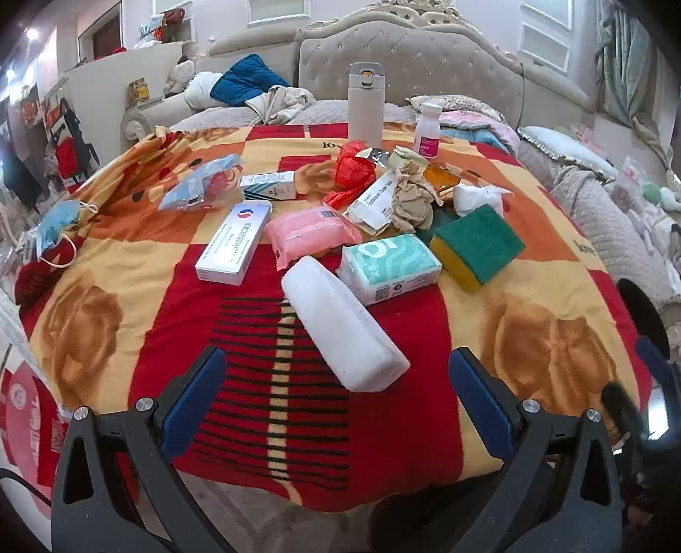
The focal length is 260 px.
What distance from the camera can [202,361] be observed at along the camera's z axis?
91mm

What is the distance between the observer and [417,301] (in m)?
0.218

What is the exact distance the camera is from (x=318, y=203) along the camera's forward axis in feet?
1.059

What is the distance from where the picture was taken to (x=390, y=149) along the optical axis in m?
0.462

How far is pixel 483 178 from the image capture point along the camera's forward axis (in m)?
0.404

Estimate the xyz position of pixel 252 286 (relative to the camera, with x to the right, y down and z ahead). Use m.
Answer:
(-0.080, 0.009, 0.230)

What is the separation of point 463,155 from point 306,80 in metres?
1.420

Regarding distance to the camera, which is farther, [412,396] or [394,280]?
[394,280]

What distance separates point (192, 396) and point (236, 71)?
195.2cm

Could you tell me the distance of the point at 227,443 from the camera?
0.140 meters

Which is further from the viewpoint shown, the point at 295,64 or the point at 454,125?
the point at 295,64

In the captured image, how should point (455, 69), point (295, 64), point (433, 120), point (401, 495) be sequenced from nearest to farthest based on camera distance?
point (401, 495)
point (433, 120)
point (455, 69)
point (295, 64)

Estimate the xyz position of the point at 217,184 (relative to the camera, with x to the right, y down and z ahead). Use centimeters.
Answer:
(-16.3, -12.3, 31.0)

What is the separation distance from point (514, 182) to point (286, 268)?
18.09 inches

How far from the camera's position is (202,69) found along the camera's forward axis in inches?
52.30

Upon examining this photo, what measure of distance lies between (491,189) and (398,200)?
14.1 centimetres

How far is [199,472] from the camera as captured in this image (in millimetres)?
124

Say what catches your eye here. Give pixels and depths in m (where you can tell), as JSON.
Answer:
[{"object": "tissue pack", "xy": [390, 268], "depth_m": 0.208}, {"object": "headboard", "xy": [405, 54]}, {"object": "orange wrapper", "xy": [442, 178], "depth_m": 0.279}, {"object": "white tissue wad", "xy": [476, 197], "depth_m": 0.276}, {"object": "red plastic bag", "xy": [352, 173], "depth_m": 0.318}, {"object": "white foam block", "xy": [341, 328], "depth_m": 0.142}]
